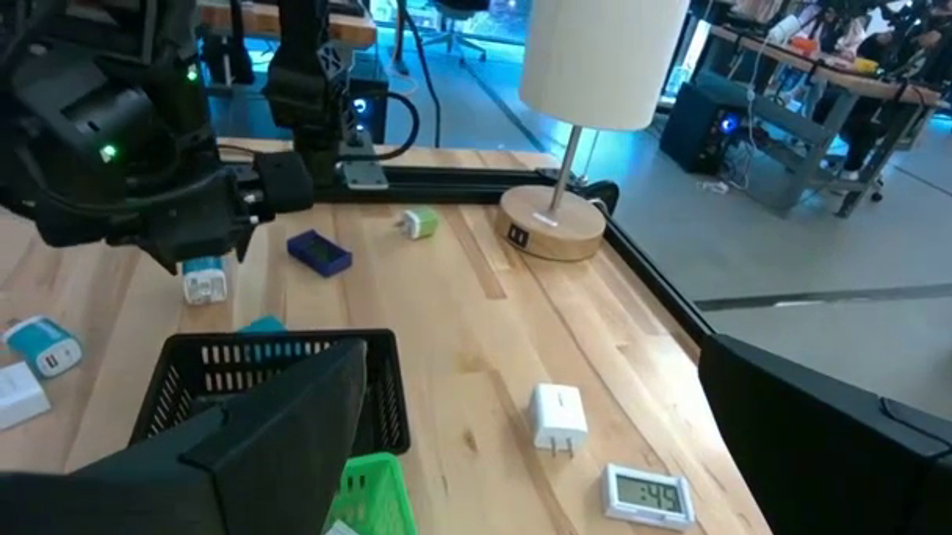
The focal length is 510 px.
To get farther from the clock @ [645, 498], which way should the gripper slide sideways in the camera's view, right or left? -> left
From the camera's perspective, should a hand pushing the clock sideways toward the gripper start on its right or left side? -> right
